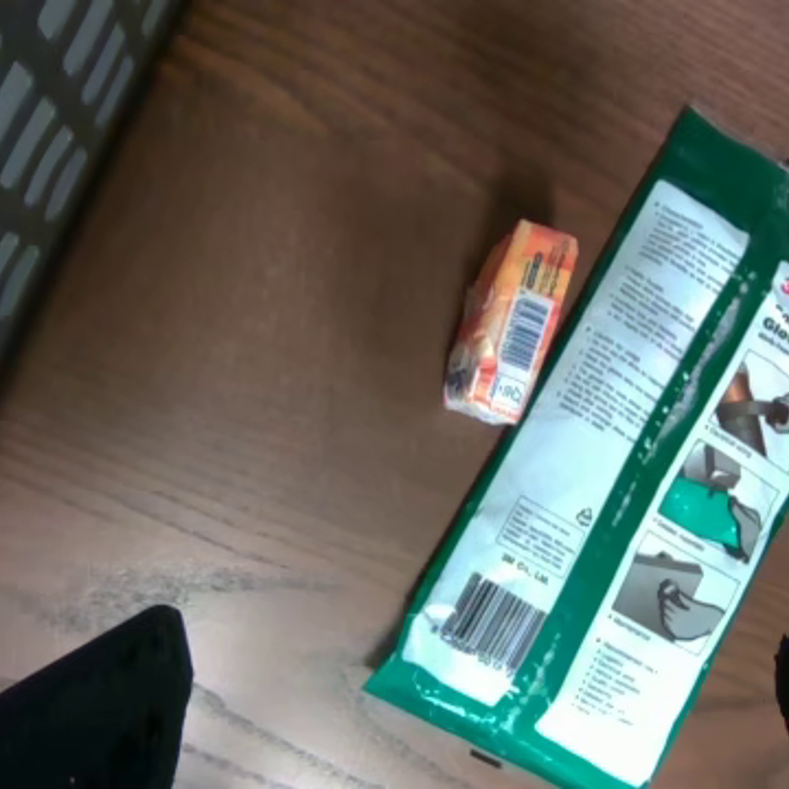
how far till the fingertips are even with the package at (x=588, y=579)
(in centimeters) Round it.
17 centimeters forward.

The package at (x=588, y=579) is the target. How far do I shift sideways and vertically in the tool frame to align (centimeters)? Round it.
Shift 5 centimeters to the right and 14 centimeters down.

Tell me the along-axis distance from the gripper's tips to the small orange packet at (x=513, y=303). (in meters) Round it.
Looks like 0.18 meters.

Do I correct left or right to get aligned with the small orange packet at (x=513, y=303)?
Right!

